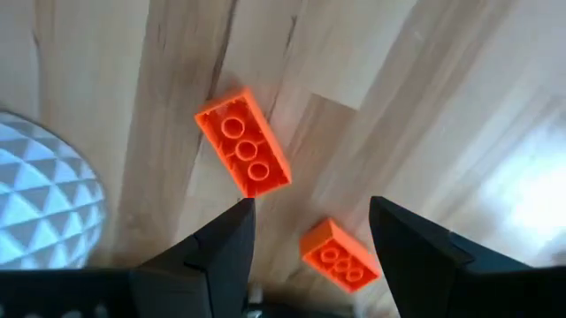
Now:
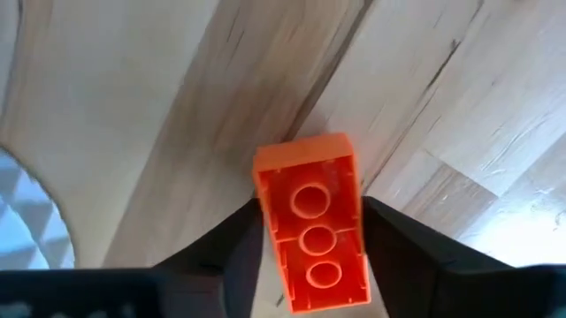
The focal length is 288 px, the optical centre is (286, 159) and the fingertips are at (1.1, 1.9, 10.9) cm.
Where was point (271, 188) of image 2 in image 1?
[207, 124]
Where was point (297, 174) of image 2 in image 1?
[220, 113]
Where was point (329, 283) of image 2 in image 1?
[263, 176]
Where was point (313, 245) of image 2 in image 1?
[245, 154]
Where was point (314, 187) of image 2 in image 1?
[232, 118]
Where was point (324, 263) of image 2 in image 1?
[255, 164]
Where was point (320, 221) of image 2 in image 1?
[243, 138]
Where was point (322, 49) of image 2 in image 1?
[215, 36]
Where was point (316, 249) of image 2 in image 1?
[247, 156]
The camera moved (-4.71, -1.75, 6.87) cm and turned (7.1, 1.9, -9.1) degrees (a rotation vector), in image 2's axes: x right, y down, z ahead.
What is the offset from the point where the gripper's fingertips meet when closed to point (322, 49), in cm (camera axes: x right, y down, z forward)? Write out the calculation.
Same point in image 1: (215, 36)
Lens distortion: small
Corrected for the turn = (215, 36) rotated by (-7.1, -1.9, 9.1) degrees = (225, 66)
Shift in x = 225 - 322 = -97 px
Pixels from centre = 225 - 286 = -61 px
Depth = (focal length * move right - pixels from centre * move ahead) / shift = (288 * (-4.71) - (-61) * 6.87) / (-97) = (-1356.48 - (-419.07)) / (-97) = -937.41 / (-97) = 9.7 cm
Right of the camera = (x - centre x) * depth / focal length = (322 - 286) * 9.7 / 288 = 1.2 cm
Down from the camera = (y - centre y) * depth / focal length = (49 - 159) * 9.7 / 288 = -3.7 cm
From the fingertips = (right, down, depth) - fingertips = (1.2, -3.7, 9.7) - (1.1, 1.9, 10.9) = (0.1, -5.6, -1.2) cm
Between the fingers? no
